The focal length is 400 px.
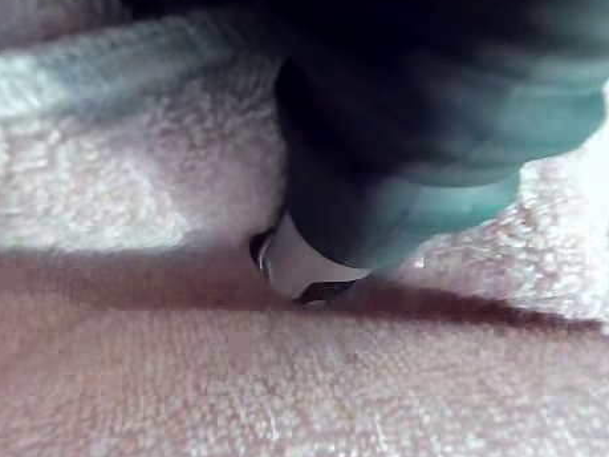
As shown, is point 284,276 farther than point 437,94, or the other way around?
point 284,276

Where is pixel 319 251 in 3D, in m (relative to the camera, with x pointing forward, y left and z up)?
(0.079, -0.003, -0.005)

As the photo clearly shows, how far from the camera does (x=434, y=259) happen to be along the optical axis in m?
0.09

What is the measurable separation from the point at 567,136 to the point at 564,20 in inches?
0.85

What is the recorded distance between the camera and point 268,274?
9.5cm

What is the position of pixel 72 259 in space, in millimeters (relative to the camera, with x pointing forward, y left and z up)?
(103, 60, -8)

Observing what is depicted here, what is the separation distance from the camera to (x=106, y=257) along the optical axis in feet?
0.33

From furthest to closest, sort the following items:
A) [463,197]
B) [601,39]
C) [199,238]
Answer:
[199,238], [463,197], [601,39]

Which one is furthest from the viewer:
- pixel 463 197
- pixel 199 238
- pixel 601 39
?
pixel 199 238

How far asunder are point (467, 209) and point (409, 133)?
0.02m

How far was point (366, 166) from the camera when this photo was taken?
0.07 metres

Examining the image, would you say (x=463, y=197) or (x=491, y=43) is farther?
(x=463, y=197)

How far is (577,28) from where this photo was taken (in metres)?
0.05

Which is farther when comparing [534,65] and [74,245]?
[74,245]

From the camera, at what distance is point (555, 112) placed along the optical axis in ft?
0.20

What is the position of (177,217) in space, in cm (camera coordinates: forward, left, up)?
(9.4, 3.0, 0.3)

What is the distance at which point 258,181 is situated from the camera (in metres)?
0.09

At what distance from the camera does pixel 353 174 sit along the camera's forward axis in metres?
0.07

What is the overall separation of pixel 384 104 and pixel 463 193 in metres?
0.02

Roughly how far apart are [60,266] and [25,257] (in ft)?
0.04

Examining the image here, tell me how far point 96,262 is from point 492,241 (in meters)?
0.09

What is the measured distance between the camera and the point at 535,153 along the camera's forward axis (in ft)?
0.21

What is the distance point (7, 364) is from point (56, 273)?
0.03 m
